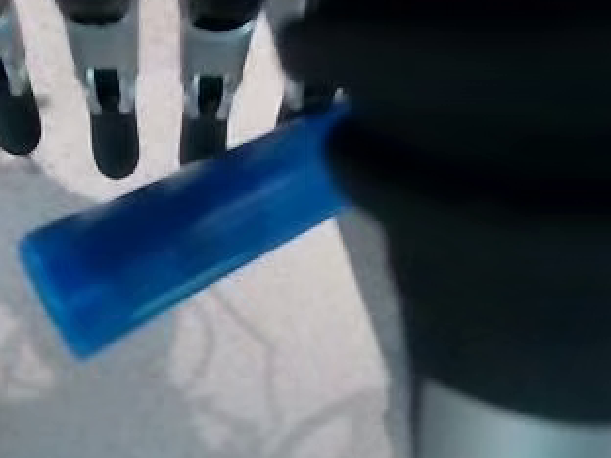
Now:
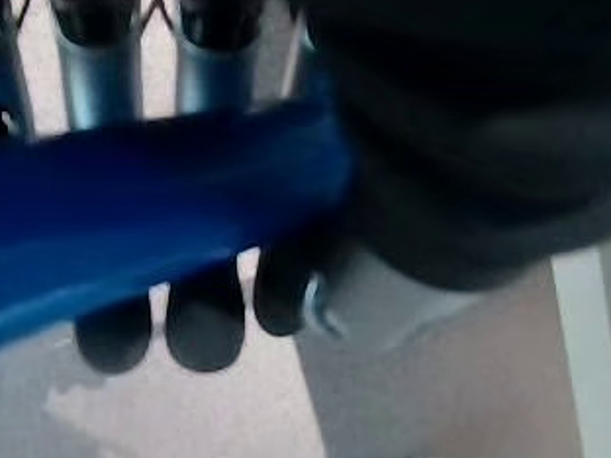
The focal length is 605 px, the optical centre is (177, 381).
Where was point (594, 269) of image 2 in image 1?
out of view
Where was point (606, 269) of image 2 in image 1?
out of view
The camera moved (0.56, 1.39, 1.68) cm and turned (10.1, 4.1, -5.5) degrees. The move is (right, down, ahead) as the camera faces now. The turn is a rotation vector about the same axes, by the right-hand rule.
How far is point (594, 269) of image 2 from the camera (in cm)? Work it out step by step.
Same point in image 1: out of view, so can't triangulate
Depth by eye ≈ 38.8 cm
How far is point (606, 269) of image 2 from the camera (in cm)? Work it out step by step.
Same point in image 1: out of view, so can't triangulate
Depth by eye ≈ 38.7 cm
